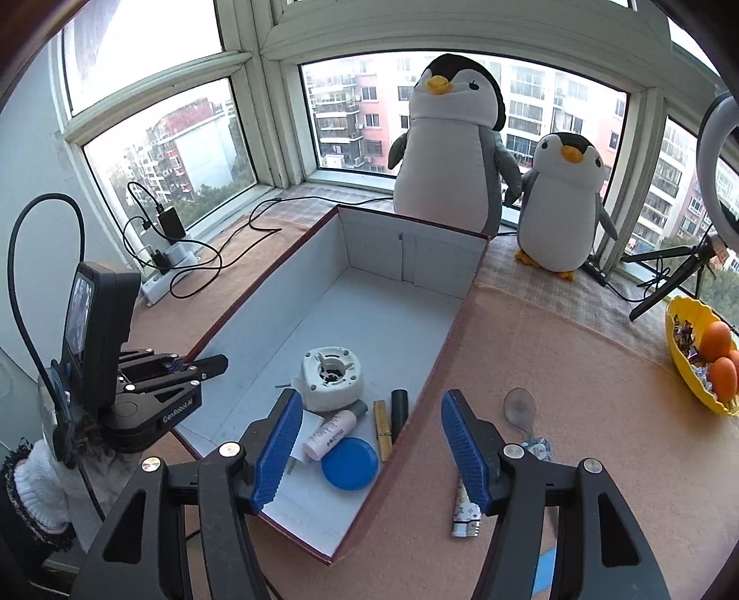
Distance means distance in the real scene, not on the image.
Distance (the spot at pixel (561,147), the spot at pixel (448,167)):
16.4 cm
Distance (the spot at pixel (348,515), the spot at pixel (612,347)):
37.6 cm
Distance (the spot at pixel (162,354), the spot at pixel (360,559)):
24.8 cm
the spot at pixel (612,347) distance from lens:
28.0 cm
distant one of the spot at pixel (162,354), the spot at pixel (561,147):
the spot at pixel (561,147)
